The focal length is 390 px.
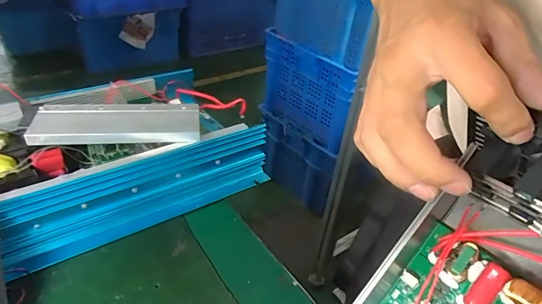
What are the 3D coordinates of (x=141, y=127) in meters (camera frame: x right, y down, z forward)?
(-0.134, -0.025, 0.402)

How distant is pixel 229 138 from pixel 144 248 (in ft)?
0.472

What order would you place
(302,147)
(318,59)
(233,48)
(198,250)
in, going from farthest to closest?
(233,48) > (302,147) > (318,59) > (198,250)

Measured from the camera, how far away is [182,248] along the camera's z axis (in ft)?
1.257

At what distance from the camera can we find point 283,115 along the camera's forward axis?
1.460m

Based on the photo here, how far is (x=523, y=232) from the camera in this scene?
21.3cm

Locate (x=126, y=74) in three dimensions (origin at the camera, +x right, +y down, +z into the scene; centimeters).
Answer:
(-86.7, -46.5, 233.7)

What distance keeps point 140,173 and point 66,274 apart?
110 millimetres

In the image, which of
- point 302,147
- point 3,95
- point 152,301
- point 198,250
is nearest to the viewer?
point 152,301

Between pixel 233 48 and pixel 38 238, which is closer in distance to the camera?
pixel 38 238

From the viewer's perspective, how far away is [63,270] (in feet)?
1.147

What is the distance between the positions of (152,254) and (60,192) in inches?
3.93

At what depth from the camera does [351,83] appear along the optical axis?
1.150 metres

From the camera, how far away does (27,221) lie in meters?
0.337

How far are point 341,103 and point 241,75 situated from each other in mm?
1407

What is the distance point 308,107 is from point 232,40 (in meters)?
1.604

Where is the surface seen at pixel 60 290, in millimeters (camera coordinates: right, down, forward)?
(-180, 119, 335)

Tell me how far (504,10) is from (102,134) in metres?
0.346

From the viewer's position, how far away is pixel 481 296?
0.215 metres

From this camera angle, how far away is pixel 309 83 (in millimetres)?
1310

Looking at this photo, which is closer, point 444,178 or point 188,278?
point 444,178

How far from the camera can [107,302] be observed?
33.2 centimetres

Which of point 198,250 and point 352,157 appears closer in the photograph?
point 198,250
